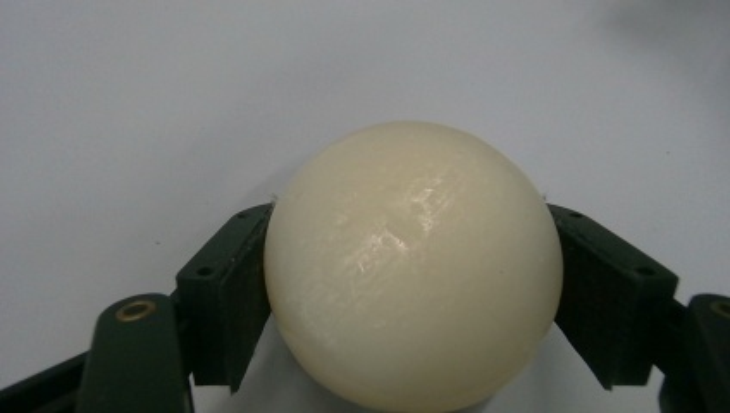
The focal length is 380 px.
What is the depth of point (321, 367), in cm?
6.3
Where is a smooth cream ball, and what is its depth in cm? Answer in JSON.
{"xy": [414, 260], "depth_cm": 6.4}
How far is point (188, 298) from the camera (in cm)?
6.4
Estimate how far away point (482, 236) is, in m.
0.066
